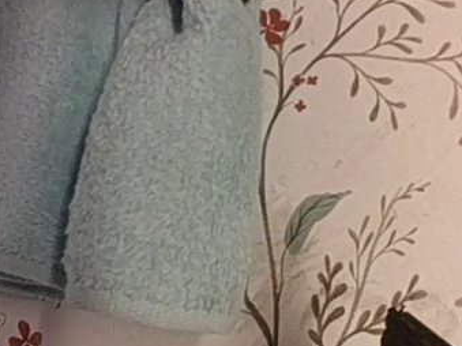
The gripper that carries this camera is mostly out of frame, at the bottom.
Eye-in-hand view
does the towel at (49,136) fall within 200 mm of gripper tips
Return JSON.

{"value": true}

